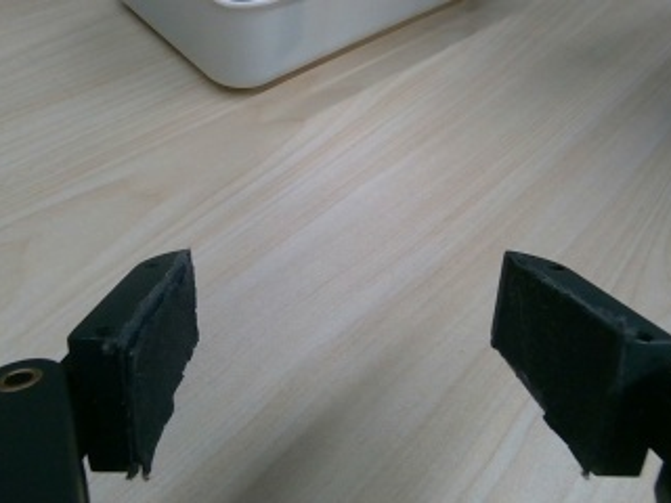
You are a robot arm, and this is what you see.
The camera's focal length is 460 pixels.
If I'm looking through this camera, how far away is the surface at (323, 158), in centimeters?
21.4 cm
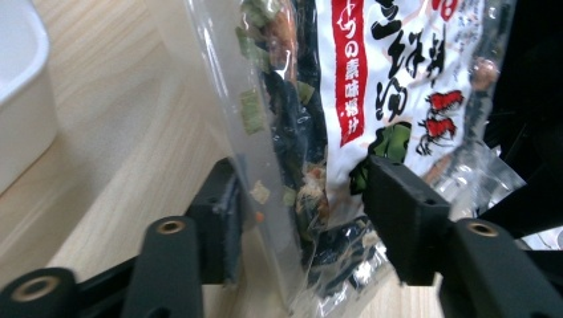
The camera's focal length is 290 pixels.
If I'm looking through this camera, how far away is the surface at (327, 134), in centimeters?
9.1 cm
